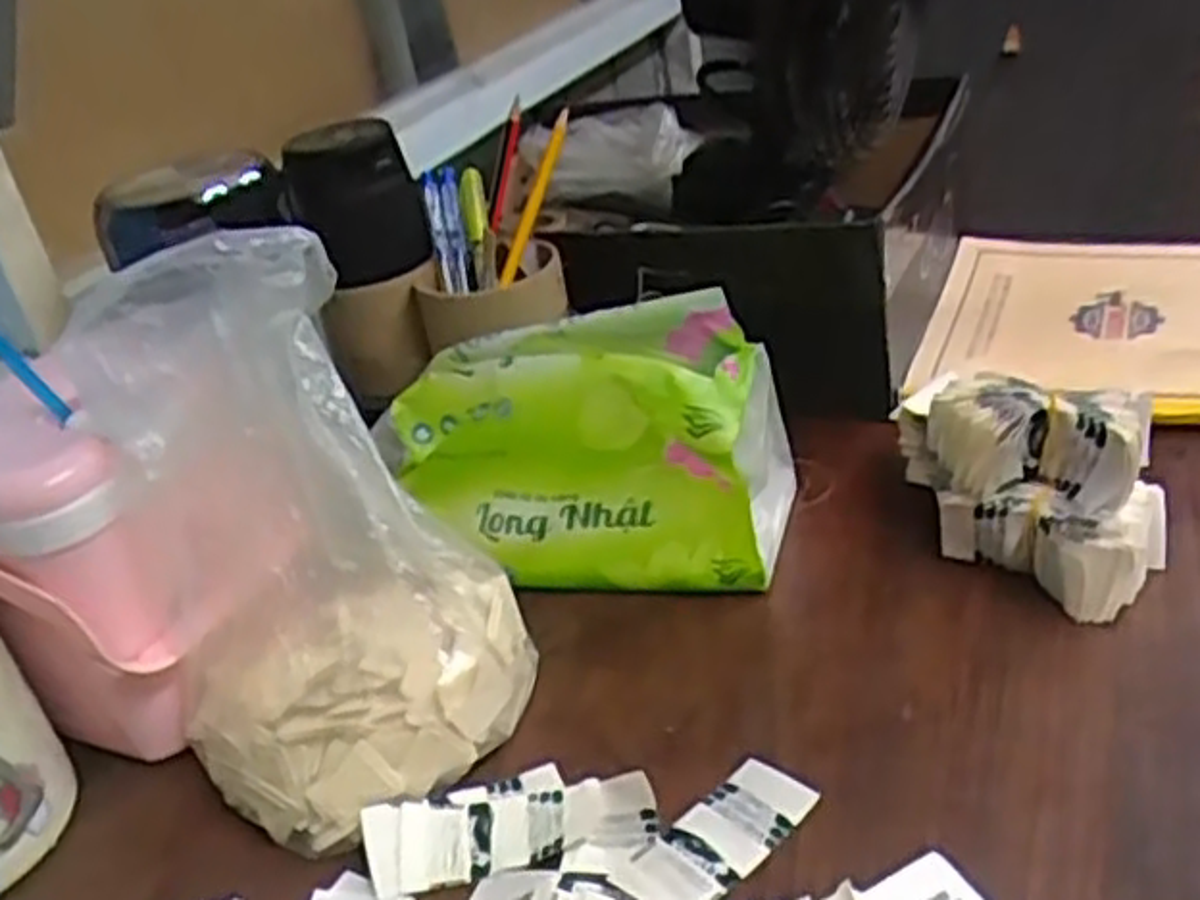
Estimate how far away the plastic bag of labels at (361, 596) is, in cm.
45.4
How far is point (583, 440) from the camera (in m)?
0.534
